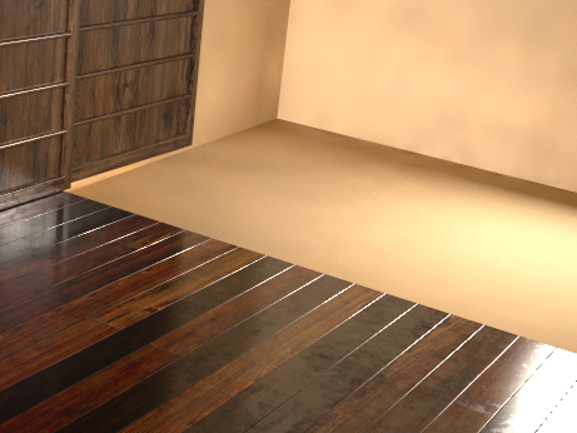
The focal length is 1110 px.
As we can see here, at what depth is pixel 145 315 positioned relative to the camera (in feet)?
11.0

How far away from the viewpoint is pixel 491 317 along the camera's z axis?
3798 mm

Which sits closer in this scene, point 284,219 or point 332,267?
point 332,267

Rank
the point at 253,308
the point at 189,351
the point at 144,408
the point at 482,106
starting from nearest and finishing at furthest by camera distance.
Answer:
the point at 144,408
the point at 189,351
the point at 253,308
the point at 482,106

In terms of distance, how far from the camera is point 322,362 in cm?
321

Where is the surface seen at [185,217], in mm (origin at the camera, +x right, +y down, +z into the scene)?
(-409, 3, 4395)

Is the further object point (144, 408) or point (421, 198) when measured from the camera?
point (421, 198)

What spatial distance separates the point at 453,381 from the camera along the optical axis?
320 centimetres

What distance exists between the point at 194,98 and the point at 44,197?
43.1 inches

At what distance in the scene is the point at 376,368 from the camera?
3.21 m

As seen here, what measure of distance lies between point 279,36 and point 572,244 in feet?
6.52

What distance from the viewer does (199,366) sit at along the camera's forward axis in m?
3.10

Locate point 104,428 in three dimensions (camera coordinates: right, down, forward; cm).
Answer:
(-45, 52, 272)

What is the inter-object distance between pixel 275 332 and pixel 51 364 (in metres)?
0.71

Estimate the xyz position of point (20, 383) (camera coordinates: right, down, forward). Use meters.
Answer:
(-0.70, 0.44, 2.88)

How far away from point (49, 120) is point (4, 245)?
660mm

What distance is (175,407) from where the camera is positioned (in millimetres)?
2861

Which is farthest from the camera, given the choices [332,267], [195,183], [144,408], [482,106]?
[482,106]

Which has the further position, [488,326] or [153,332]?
[488,326]

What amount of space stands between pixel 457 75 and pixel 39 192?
2.20m

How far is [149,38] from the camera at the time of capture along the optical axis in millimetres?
4730

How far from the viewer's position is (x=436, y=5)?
538 centimetres

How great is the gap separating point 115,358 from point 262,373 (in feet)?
1.35
